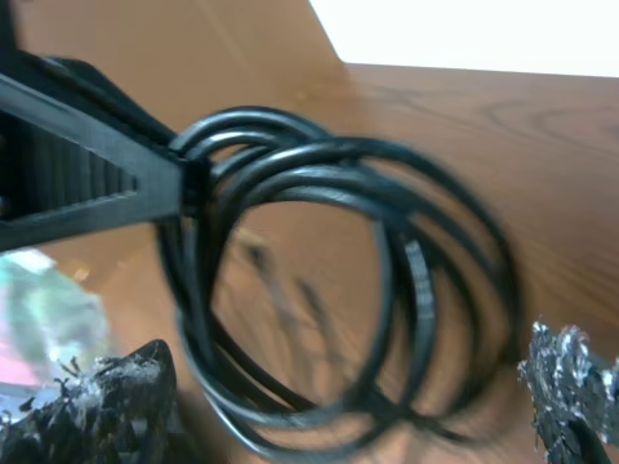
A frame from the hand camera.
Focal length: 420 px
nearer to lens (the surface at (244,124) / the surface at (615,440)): The surface at (615,440).
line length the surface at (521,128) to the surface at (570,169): 5 inches.
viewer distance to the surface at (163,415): 4 inches.
